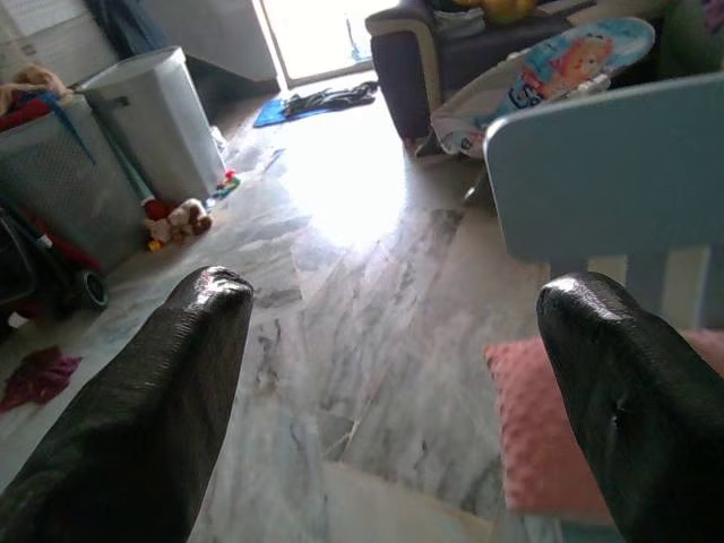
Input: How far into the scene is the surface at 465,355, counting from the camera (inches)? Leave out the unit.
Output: 42.0
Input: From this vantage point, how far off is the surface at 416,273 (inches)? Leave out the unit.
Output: 51.9
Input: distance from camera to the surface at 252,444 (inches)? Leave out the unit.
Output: 39.9
